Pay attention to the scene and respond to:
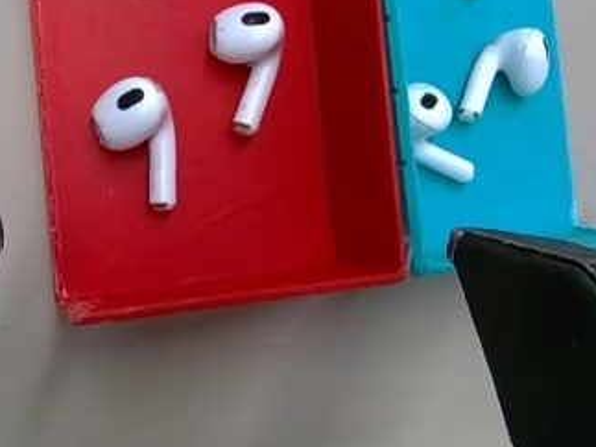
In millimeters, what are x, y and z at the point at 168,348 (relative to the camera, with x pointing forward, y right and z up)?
(167, -30, -29)

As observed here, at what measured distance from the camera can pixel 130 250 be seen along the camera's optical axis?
16.1 centimetres

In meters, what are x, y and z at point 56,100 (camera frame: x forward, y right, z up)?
(0.157, -0.054, 0.028)

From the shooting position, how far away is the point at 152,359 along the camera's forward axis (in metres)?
0.165

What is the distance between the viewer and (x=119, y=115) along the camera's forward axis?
15.1 centimetres

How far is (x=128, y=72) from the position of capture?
0.536 ft

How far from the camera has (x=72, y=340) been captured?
158 mm

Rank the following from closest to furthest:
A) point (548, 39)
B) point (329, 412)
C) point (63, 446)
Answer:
point (63, 446), point (329, 412), point (548, 39)

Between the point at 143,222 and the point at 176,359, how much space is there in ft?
0.107

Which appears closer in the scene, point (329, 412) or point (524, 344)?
point (524, 344)

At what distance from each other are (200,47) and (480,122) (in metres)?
0.079

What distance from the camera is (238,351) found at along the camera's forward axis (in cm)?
17.4

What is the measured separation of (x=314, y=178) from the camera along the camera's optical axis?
0.181 m

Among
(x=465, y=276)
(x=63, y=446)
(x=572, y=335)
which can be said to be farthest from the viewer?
(x=63, y=446)

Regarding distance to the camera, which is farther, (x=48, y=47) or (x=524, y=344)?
(x=48, y=47)

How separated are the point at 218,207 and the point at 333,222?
2.9 cm

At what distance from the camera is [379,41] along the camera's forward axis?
0.530 ft

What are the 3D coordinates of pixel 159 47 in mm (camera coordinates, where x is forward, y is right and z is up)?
(167, -32, 41)

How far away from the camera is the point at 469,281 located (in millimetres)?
105

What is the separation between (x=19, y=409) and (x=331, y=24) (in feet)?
0.372

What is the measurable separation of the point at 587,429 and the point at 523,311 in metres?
0.016

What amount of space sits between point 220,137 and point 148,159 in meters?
0.018
